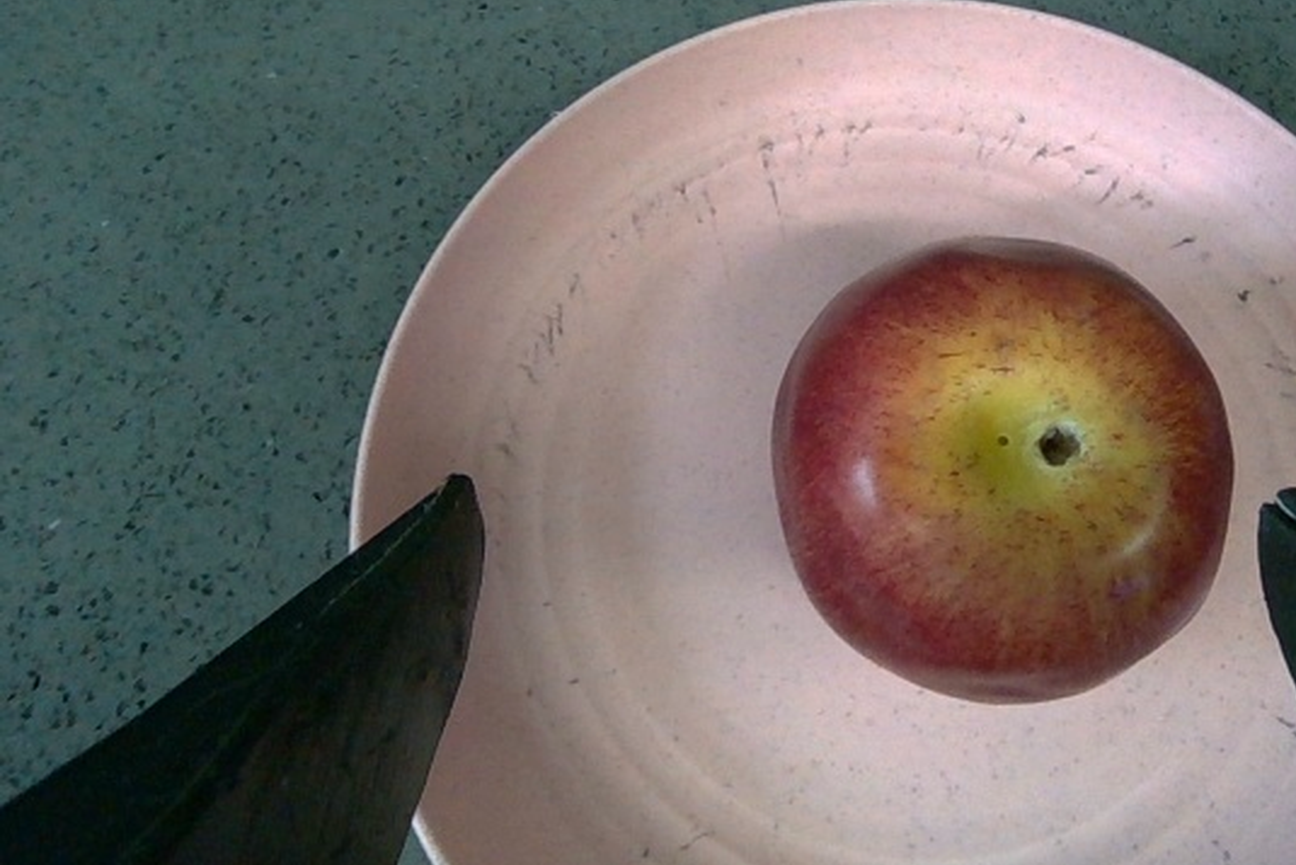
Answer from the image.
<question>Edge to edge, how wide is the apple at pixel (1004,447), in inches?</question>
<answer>2.8</answer>
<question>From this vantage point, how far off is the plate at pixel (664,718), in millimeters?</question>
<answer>188</answer>
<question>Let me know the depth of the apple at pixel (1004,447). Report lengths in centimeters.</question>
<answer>14.1</answer>
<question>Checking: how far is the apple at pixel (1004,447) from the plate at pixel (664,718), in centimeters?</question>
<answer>9.4</answer>
